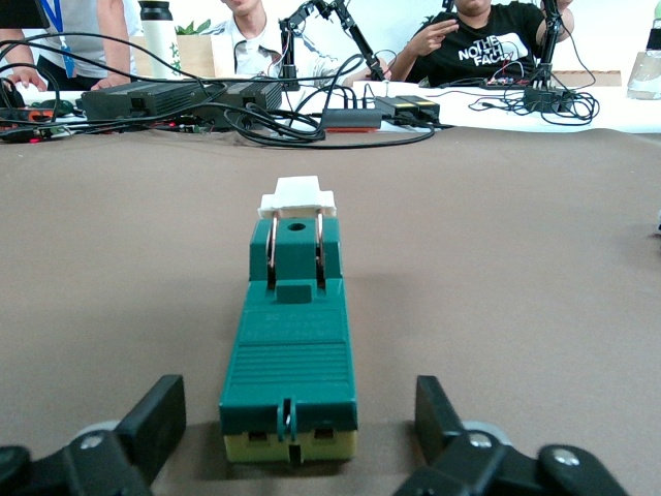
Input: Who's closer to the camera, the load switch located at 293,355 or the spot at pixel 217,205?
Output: the load switch located at 293,355
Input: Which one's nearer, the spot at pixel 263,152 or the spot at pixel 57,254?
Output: the spot at pixel 57,254
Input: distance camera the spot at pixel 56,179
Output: 16.5 inches
